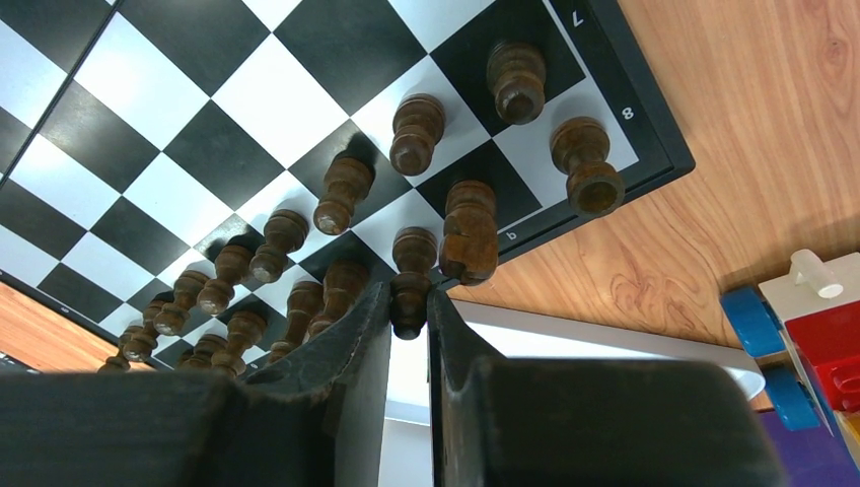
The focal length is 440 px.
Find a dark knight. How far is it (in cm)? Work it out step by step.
Location: (467, 233)
Endpoints: (443, 230), (497, 235)
Size in the image = sqrt((497 - 443)^2 + (235 - 230)^2) = 54 px
Real size: about 1.7 cm
Distance from the camera = focal length * real size / size in the image = 440 * 1.7 / 54 = 13.9 cm
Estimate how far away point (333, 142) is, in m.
0.141
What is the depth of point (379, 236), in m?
0.165
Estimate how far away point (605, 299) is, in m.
0.195
